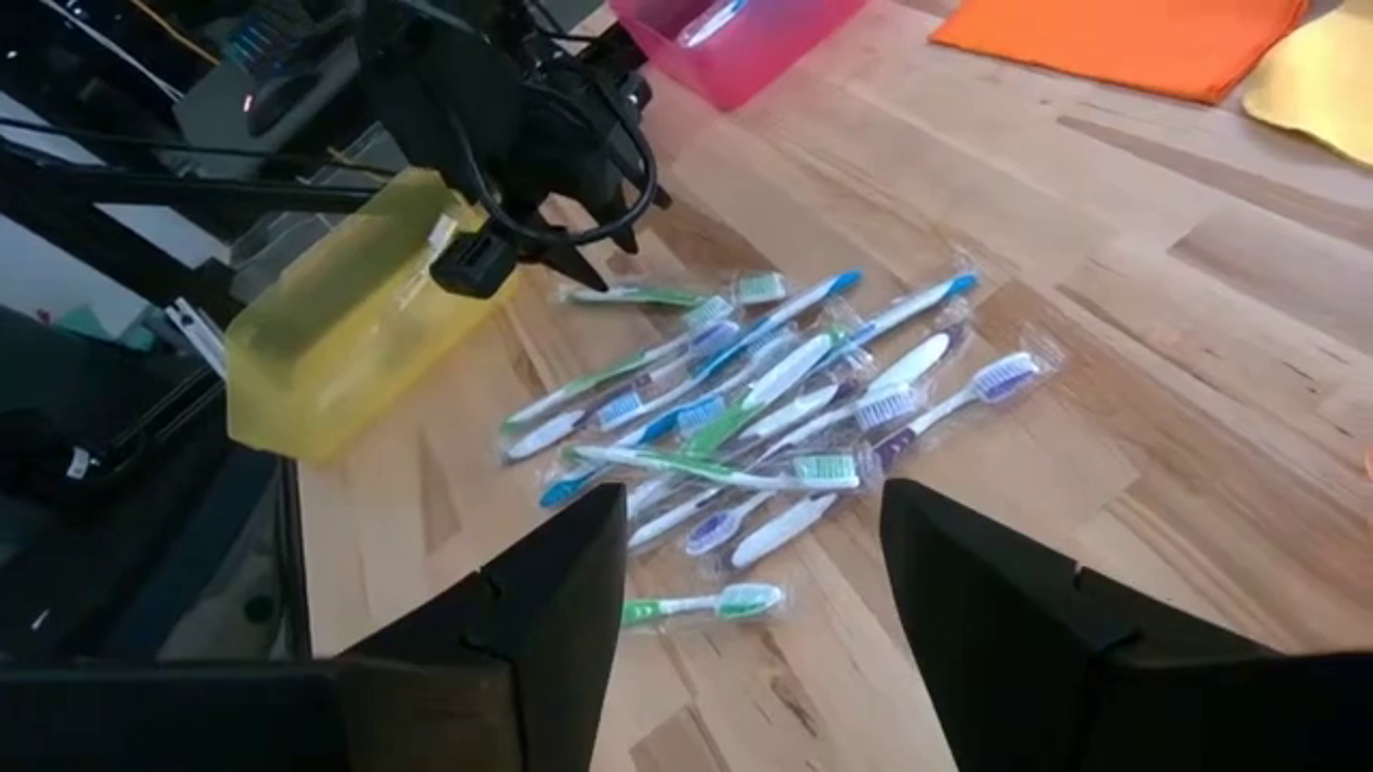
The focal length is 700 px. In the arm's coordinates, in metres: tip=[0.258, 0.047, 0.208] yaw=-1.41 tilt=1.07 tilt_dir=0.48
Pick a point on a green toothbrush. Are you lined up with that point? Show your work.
Green toothbrush: at (745, 601)
Where the gripper would land if it went straight down: (1017, 727)
Error right in the image ≈ -0.106 m
Error up in the image ≈ 0.062 m
Image right, in the arm's axes = (cos(yaw), sin(yaw)) = (cos(-1.41), sin(-1.41)) = (0.160, -0.987)
Image up, in the arm's axes = (-sin(yaw), cos(yaw)) = (0.987, 0.160)
Move = error right · image right + error up · image up = -0.106 · (0.160, -0.987) + 0.062 · (0.987, 0.160) = (0.044, 0.115) m
Goal = tip + move = (0.258, 0.047) + (0.044, 0.115) = (0.302, 0.162) m
Length of the move = √(0.044² + 0.115²) = 0.123 m
Lined up (within 0.02 m)? 0.123 ≥ 0.02, so no
